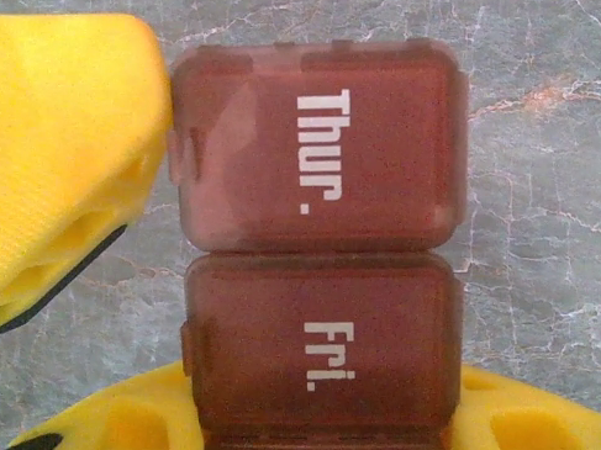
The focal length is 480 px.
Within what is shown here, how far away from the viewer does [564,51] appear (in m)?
0.18

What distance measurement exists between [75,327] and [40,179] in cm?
24.0

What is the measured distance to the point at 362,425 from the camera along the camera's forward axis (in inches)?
2.79

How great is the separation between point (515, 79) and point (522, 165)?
3.6cm

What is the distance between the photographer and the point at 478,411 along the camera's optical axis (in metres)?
0.07

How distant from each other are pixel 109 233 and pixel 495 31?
0.571ft

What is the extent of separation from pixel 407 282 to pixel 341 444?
0.085ft

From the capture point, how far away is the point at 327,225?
0.217ft

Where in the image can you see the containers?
(321, 146)

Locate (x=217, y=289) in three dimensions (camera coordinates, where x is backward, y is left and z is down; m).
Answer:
(-0.070, 0.012, 0.009)

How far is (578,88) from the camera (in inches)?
7.01

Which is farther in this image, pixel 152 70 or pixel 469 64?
pixel 469 64

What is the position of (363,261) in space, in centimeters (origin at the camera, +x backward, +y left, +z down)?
(-6.7, -0.9, 0.5)

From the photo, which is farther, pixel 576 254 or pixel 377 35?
pixel 377 35

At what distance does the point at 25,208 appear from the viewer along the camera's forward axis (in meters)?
0.07

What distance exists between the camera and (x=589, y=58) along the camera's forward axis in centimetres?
17.6

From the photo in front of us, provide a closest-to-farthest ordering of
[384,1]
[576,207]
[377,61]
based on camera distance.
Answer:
[377,61], [576,207], [384,1]

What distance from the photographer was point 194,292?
0.233 ft
